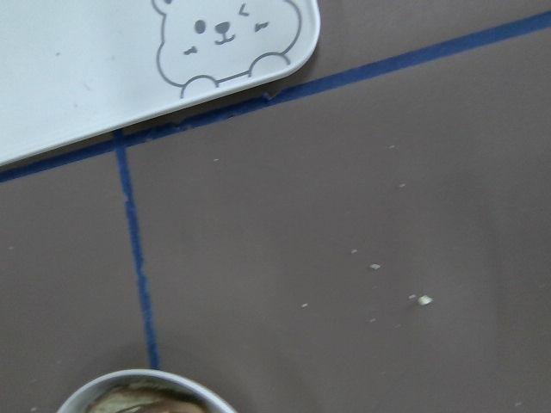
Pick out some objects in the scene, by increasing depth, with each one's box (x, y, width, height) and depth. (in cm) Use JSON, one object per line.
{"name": "white crumb", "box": [418, 295, 15, 11], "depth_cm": 26.9}
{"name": "white bowl", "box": [58, 369, 179, 44], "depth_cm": 29.6}
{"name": "white tray", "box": [0, 0, 320, 164], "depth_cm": 34.0}

